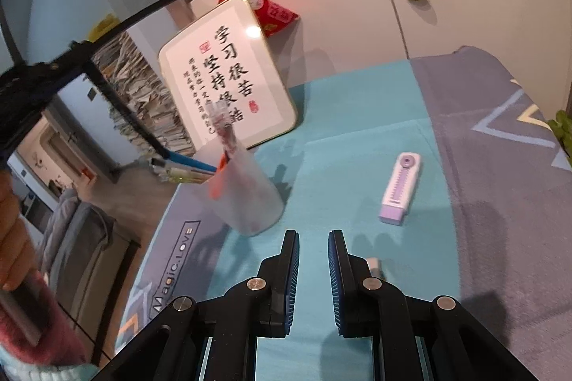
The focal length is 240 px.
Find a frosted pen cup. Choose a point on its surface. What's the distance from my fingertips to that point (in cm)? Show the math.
Where the fingertips would meet: at (316, 241), depth ≈ 12.9 cm
Frosted pen cup: at (242, 196), depth ≈ 22.6 cm
Forward = object depth - fingertip depth = 22.6 - 12.9 = 9.7 cm
Right of the fingertips ≈ -7.0 cm
Down from the fingertips ≈ -1.6 cm
Total distance = sqrt(forward^2 + right^2 + down^2) = sqrt(9.7^2 + (-7.0)^2 + (-1.6)^2) = 12.1 cm
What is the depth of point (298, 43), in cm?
58.2
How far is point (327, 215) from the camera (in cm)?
24.5
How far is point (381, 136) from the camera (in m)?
0.286
